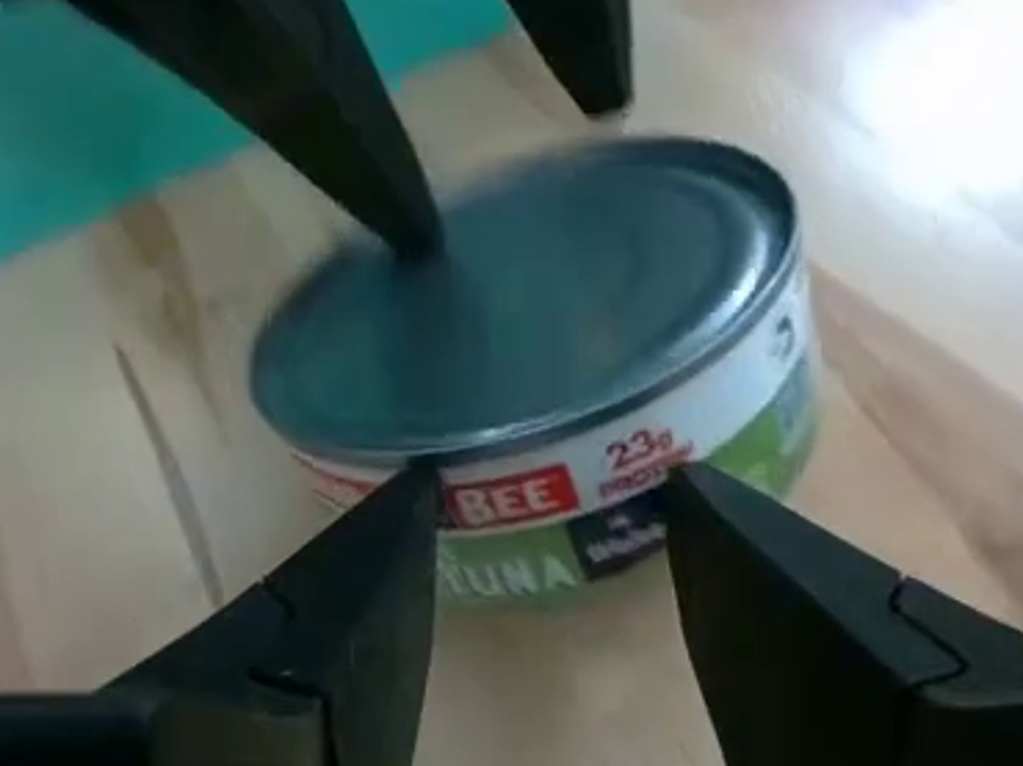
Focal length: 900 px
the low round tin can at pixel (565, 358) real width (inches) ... 2.9
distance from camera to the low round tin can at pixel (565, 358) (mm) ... 119
